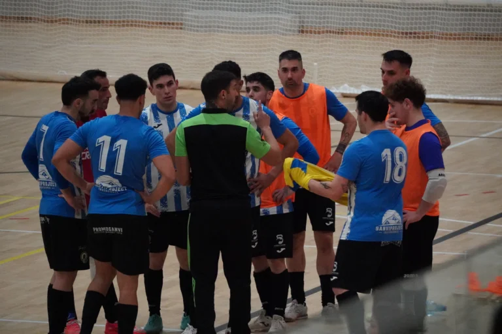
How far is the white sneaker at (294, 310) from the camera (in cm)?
3460.0
